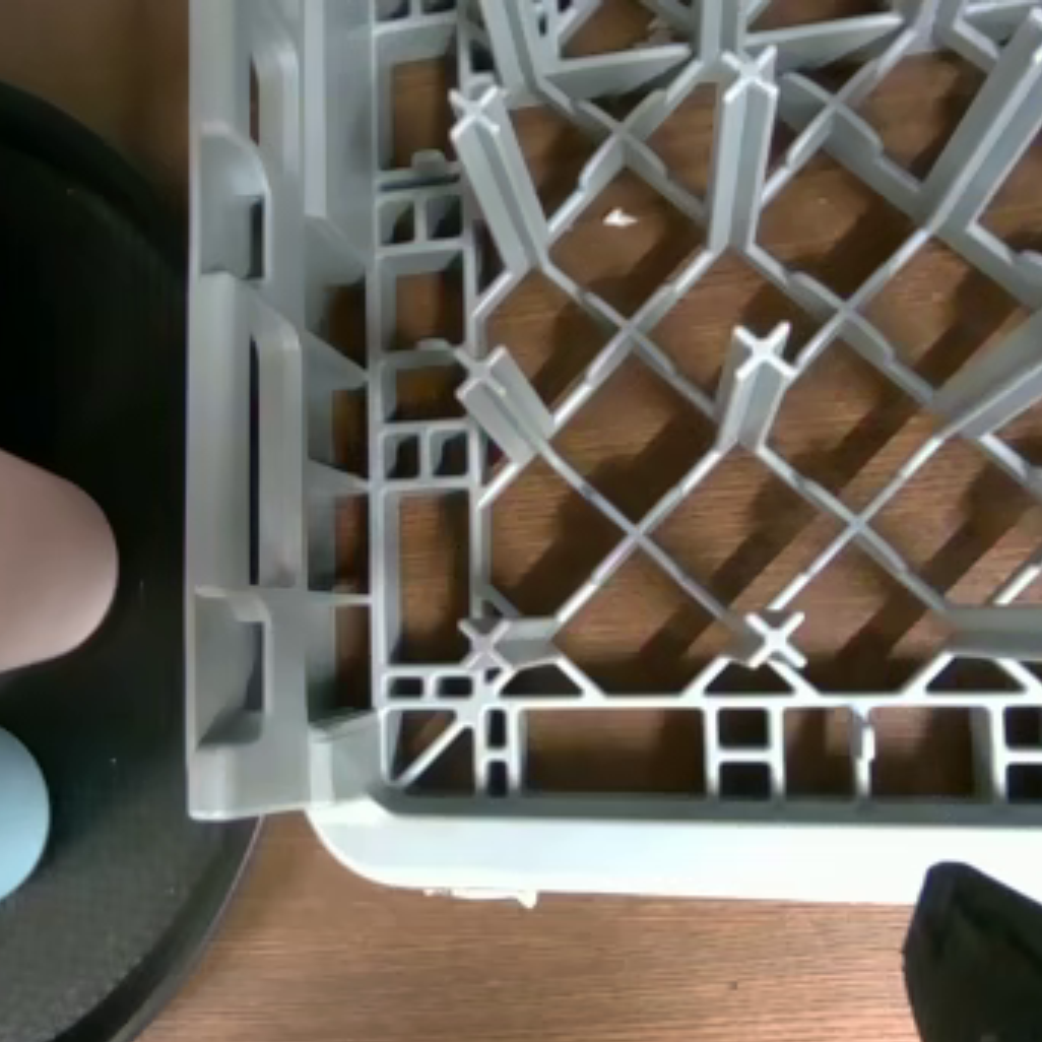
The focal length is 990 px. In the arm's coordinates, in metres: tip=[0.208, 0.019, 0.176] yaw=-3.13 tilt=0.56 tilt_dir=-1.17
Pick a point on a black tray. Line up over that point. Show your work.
Black tray: at (95, 939)
Where the gripper would land: (591, 731)
Gap right in the picture ≈ -0.154 m
Gap up in the picture ≈ -0.070 m
Picture right, in the arm's axes = (cos(yaw), sin(yaw)) = (cos(-3.13), sin(-3.13)) = (-1.000, -0.012)
Picture up, in the arm's axes = (-sin(yaw), cos(yaw)) = (0.012, -1.000)
Move = gap right * picture right + gap up * picture up = -0.154 * (-1.000, -0.012) + (-0.070) * (0.012, -1.000) = (0.153, 0.072) m
New position = tip + move = (0.208, 0.019) + (0.153, 0.072) = (0.361, 0.091) m
Length of the move = sqrt(0.153^2 + 0.072^2) = 0.169 m
Lined up before moving (within 0.02 m)? 0.169 >= 0.02, so no
